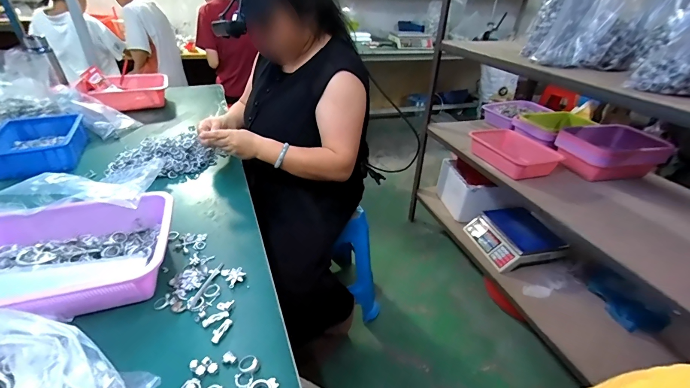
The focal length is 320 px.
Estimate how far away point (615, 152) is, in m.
0.98
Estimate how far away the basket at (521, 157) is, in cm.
114.4
